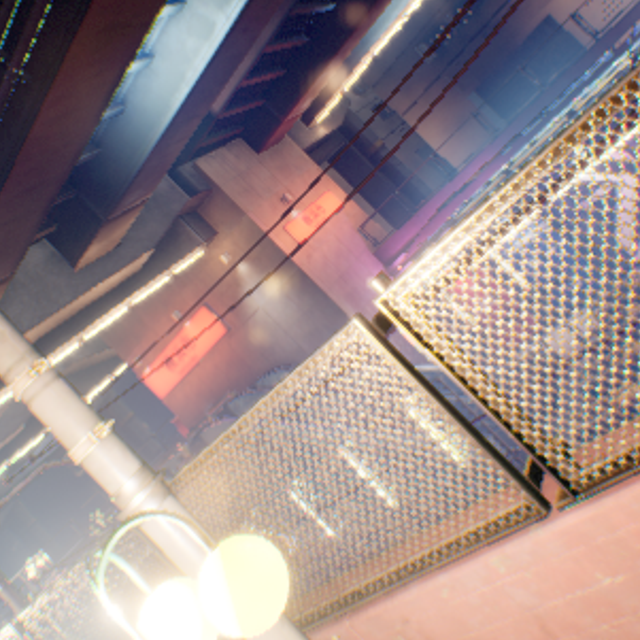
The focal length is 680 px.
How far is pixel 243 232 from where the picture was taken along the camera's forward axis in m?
27.5

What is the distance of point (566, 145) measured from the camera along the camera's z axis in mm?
2324

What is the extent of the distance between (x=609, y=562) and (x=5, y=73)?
1116cm

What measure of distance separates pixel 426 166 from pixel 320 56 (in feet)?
93.3

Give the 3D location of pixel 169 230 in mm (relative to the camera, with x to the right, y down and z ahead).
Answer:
(-5999, -3705, 26475)

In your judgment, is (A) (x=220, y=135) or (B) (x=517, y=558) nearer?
(B) (x=517, y=558)

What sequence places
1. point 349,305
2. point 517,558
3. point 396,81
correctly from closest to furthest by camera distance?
point 517,558
point 349,305
point 396,81

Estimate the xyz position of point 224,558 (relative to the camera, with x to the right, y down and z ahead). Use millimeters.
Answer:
(-297, 694, 2232)

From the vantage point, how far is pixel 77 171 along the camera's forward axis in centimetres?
1908

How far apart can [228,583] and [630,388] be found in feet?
54.6

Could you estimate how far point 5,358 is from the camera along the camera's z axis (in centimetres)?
330

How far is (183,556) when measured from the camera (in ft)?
11.1

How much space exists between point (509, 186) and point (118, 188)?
17.9 meters

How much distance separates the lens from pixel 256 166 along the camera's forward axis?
2891cm

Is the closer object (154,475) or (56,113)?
(154,475)

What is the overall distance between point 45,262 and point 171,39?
866cm

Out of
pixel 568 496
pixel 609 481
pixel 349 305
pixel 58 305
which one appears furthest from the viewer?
pixel 349 305

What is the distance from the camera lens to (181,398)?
34.4 metres

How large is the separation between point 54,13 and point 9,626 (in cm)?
846

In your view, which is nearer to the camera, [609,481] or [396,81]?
[609,481]

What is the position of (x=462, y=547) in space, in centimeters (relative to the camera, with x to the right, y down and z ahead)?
(67, 103, 352)

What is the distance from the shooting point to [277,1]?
617 inches

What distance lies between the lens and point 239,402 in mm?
28910
